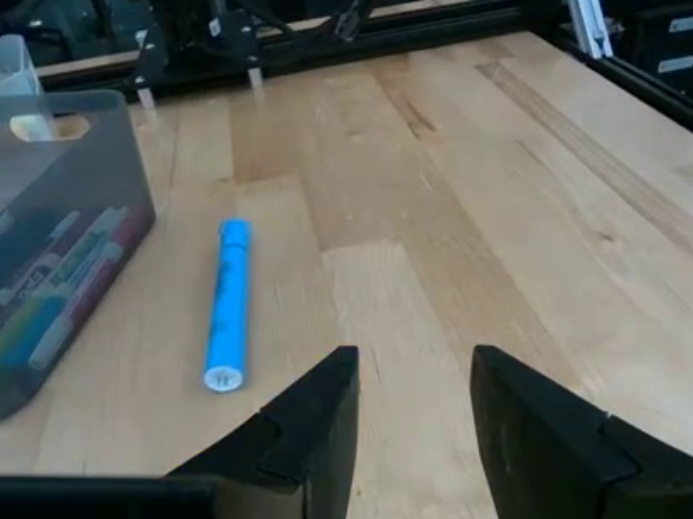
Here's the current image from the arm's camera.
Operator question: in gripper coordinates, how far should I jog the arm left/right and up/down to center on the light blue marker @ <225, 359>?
left by 75 mm, down by 63 mm
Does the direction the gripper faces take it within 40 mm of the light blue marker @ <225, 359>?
no
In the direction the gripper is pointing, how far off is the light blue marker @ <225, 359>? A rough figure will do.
about 118 mm
